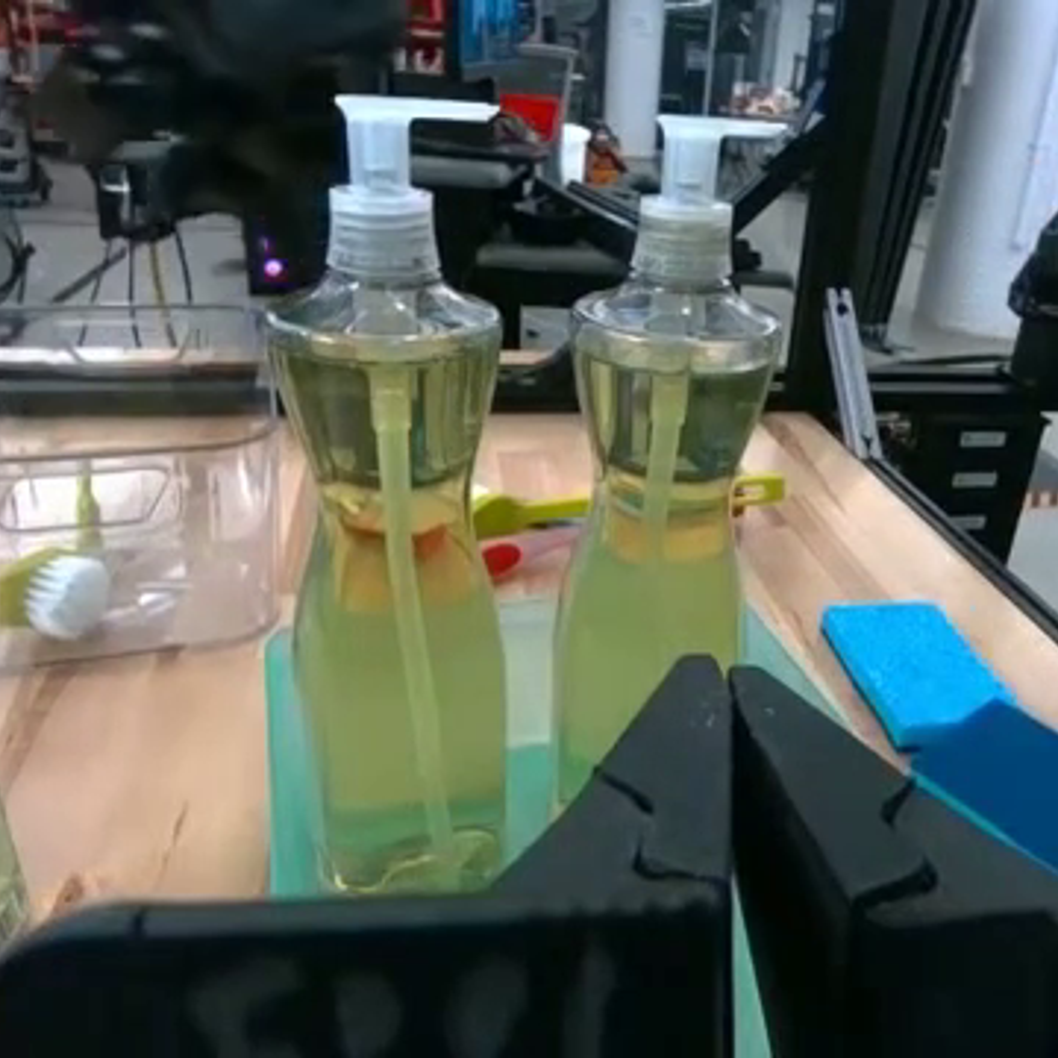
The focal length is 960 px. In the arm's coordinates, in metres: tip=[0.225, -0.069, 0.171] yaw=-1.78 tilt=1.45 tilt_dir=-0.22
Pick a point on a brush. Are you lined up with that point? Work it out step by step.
Brush: pixel (54, 589)
Spot straight below the gripper: below the image
Error right in the image ≈ -0.264 m
Error up in the image ≈ 0.272 m
Image right, in the arm's axes = (cos(yaw), sin(yaw)) = (cos(-1.78), sin(-1.78)) = (-0.208, -0.978)
Image up, in the arm's axes = (-sin(yaw), cos(yaw)) = (0.978, -0.208)
Move = error right · image right + error up · image up = -0.264 · (-0.208, -0.978) + 0.272 · (0.978, -0.208) = (0.321, 0.202) m
Target = tip + move = (0.225, -0.069) + (0.321, 0.202) = (0.546, 0.133) m
Length of the move = √(0.321² + 0.202²) = 0.379 m
Lined up (within 0.02 m)? 0.379 ≥ 0.02, so no
